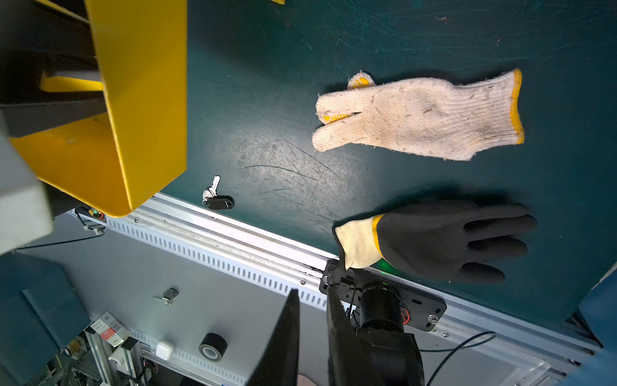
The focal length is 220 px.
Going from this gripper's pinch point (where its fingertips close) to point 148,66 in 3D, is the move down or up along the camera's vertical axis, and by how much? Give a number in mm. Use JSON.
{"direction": "up", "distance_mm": 114}

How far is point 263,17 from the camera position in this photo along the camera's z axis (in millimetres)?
259

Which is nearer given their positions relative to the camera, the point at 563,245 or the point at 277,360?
the point at 277,360

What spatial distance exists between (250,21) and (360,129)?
181 millimetres

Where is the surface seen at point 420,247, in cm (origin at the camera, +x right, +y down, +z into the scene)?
(15.0, 7.8, 28.9)

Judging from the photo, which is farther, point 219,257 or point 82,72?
point 219,257

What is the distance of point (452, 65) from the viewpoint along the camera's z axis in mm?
235

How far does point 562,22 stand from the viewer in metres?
0.205

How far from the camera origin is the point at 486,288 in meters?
0.326

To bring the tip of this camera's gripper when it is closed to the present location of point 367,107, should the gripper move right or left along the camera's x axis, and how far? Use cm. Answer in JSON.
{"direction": "right", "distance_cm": 7.1}

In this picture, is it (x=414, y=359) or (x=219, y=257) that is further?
(x=219, y=257)

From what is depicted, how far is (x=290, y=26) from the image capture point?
0.256 meters

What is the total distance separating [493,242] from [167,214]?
527mm

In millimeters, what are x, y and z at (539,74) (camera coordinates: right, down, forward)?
(239, -106, 222)

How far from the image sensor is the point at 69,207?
412 millimetres

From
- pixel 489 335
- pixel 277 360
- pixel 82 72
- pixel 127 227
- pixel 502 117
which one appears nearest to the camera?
pixel 277 360

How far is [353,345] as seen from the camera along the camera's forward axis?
0.067m

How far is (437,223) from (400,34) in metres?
0.209

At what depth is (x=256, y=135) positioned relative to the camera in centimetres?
31.6

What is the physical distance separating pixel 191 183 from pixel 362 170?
0.288 m

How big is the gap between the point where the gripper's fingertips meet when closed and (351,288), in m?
0.303

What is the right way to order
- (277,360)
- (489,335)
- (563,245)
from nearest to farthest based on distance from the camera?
(277,360) < (563,245) < (489,335)

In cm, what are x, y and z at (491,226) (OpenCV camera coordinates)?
(22.8, 4.9, 26.9)

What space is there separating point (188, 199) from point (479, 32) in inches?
18.10

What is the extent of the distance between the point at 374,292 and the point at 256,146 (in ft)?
0.948

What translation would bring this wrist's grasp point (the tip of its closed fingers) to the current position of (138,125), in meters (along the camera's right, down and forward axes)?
(-0.106, -0.084, 0.038)

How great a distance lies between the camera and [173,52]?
0.445 feet
